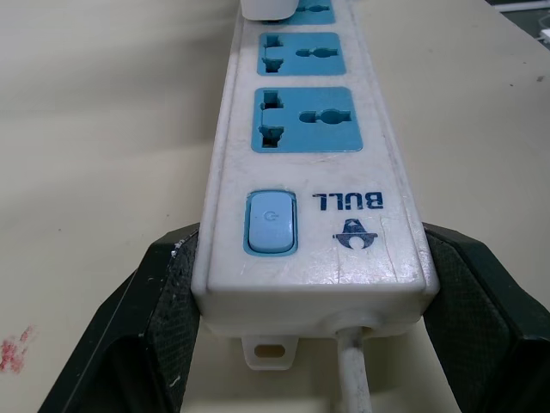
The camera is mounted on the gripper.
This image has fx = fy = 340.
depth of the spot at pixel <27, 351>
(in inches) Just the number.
3.9

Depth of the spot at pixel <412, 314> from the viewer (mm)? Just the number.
79

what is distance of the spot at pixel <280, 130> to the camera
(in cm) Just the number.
10.4

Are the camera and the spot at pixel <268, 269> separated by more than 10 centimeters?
Nope.

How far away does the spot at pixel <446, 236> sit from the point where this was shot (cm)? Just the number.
7.7

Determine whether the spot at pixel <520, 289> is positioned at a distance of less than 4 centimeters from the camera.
Nope.

